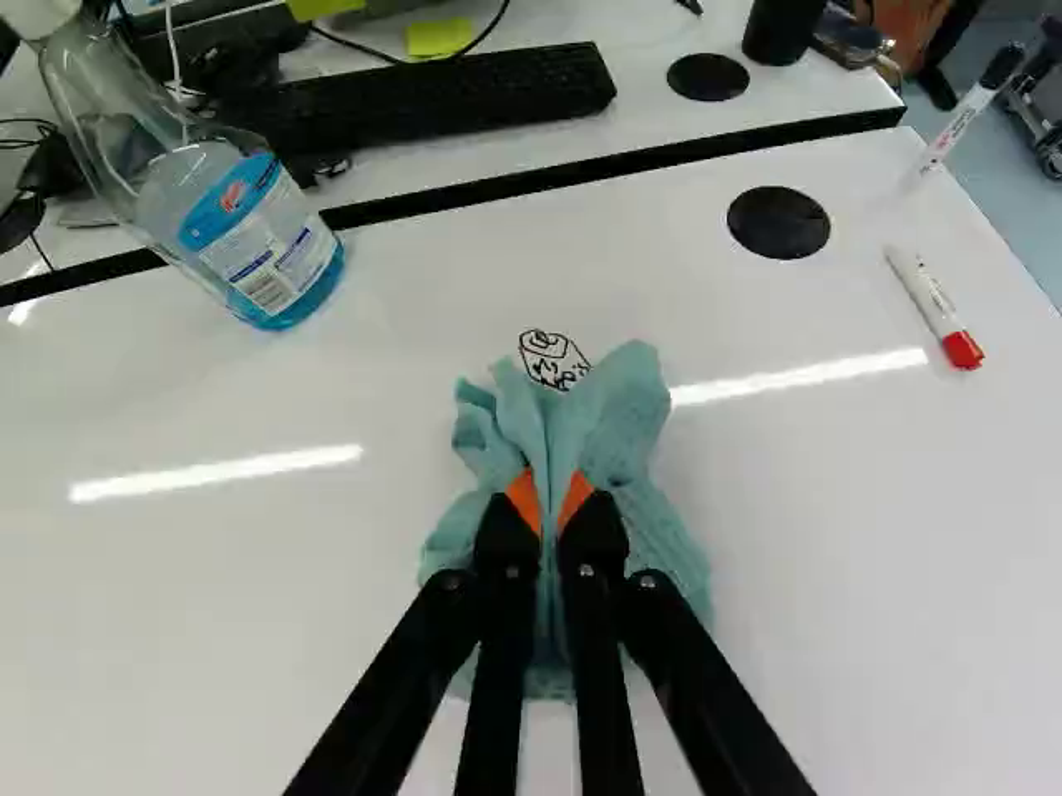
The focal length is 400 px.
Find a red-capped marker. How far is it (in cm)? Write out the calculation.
Pixel: (920, 282)
Opposite edges: (899, 249), (974, 369)
Span in pixels = √((974 - 899)² + (369 - 249)²) = 142 px
True span ≈ 11.3 cm
Depth = focal length × true span / span in pixels = 400 × 11.3 / 142 = 31.8 cm
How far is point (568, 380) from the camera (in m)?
0.318
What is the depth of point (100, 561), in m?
0.287
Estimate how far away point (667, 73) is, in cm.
44.0
